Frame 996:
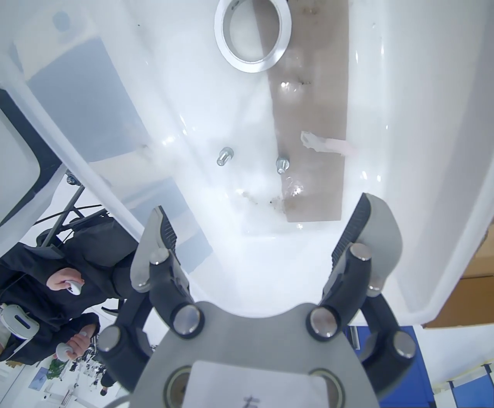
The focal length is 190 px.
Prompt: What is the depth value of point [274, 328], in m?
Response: 0.056m, roughly.

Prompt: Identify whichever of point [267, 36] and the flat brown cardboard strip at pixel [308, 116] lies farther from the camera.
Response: The farther one is the flat brown cardboard strip at pixel [308, 116].

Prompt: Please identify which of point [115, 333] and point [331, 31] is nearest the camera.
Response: Point [115, 333] is closer to the camera.

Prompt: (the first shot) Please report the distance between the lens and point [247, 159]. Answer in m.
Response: About 0.187m.

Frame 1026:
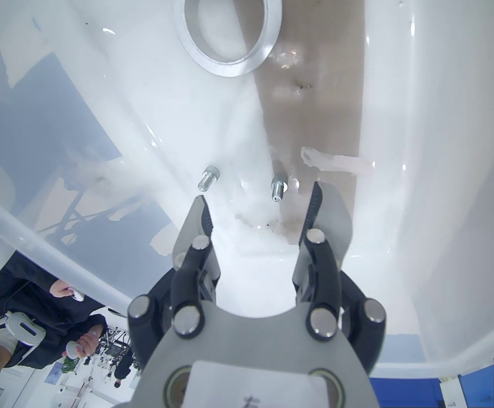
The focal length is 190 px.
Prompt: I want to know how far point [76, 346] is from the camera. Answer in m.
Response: I'd estimate 0.709m.

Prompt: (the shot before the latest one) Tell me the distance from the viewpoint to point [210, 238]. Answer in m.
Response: Looks like 0.270m.

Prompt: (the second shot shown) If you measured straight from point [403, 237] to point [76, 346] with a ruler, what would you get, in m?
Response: That's roughly 1.252m.

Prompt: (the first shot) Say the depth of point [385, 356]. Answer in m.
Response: About 0.061m.

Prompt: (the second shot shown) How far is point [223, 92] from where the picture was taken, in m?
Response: About 0.113m from the camera.

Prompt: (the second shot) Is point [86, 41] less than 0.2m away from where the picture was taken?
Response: yes

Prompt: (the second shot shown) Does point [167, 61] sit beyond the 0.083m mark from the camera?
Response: yes

